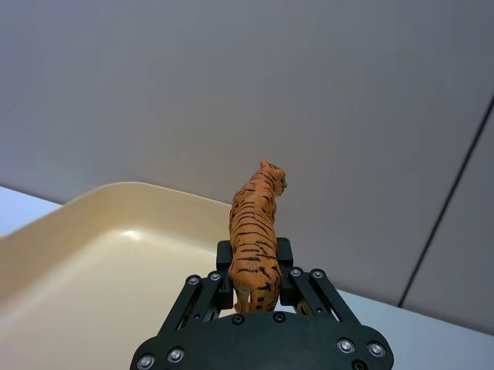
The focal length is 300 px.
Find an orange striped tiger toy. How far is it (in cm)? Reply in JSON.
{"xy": [256, 223], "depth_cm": 16.0}
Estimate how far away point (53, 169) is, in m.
0.485
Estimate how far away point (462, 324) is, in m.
0.390
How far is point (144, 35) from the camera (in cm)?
36.0
